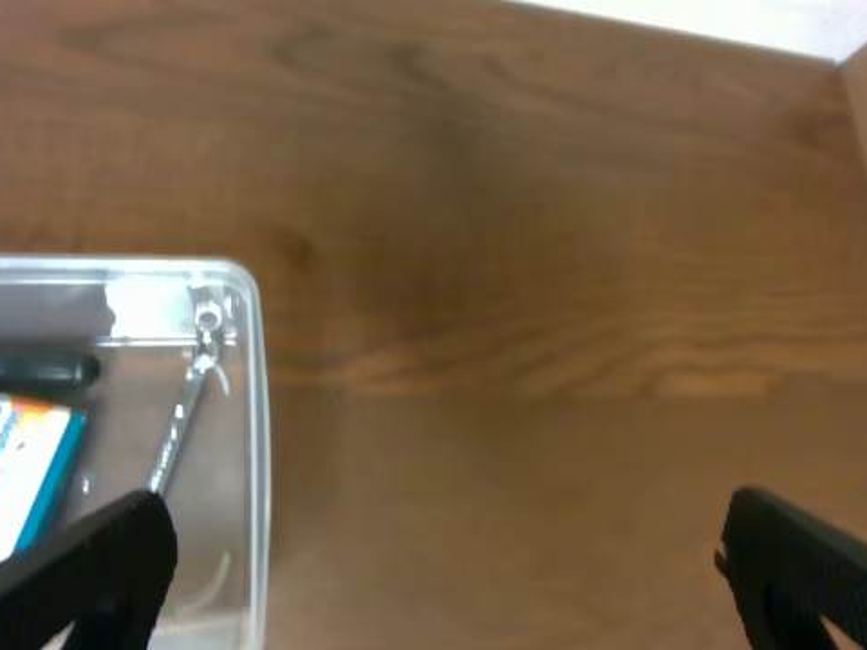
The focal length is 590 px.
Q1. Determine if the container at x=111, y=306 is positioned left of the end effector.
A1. yes

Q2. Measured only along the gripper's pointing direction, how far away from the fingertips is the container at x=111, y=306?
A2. about 20.2 cm

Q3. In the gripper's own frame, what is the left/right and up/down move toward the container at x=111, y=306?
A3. 16.8 cm left / 4.5 cm down

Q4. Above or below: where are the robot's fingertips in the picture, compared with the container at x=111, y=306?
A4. below

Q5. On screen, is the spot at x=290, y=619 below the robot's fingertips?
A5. yes

